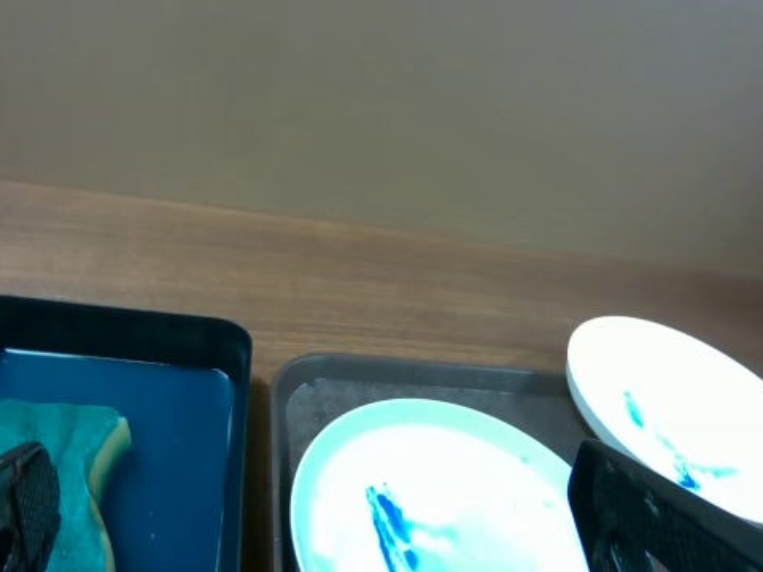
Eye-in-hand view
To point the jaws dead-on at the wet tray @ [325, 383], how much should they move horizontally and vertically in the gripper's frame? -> The sideways and vertical offset from the gripper's axis to the wet tray @ [325, 383] is 8 millimeters right and 152 millimeters down.
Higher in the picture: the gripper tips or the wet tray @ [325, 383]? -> In the picture, the wet tray @ [325, 383] appears higher than the gripper tips.
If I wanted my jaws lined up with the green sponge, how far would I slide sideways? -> Best guess: 117 millimeters left.
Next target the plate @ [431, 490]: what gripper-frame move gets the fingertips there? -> 69 millimeters right, 168 millimeters down and 148 millimeters forward from the fingertips.
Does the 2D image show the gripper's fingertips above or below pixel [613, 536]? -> The gripper's fingertips appear above pixel [613, 536] in the 2D image.
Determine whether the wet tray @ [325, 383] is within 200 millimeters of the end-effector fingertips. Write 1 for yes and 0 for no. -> 0
